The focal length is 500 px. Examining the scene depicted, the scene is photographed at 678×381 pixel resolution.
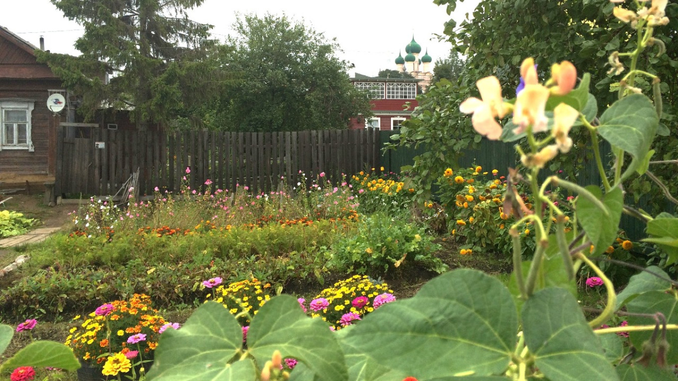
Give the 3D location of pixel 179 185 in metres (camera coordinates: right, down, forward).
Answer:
(-2.96, -0.09, 9.23)

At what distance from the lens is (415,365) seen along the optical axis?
0.89 ft

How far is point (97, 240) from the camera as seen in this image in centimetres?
438

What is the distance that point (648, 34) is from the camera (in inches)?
17.2

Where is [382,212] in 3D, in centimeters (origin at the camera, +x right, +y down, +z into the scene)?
(48, 24, 542)

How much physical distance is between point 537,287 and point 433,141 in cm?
246

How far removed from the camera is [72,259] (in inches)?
161

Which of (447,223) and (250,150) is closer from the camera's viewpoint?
(447,223)

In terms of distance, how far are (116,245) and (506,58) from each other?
3.37m

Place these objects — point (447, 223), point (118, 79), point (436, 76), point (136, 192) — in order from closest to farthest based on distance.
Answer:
point (447, 223) < point (136, 192) < point (118, 79) < point (436, 76)

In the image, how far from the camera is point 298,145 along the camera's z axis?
368 inches

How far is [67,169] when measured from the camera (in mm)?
9273

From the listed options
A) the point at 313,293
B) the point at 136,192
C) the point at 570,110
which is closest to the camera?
the point at 570,110

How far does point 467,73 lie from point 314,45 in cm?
2149

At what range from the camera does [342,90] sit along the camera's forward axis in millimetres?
22781

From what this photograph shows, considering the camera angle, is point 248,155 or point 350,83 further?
point 350,83

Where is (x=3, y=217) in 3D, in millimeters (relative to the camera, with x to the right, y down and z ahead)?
(-4921, 402, 7289)

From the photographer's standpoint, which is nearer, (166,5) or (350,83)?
(166,5)

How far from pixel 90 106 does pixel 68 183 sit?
4.60 metres

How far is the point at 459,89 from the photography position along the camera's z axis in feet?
8.95

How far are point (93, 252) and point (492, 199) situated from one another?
11.4 feet

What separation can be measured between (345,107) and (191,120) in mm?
8057

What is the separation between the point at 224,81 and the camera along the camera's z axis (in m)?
15.5
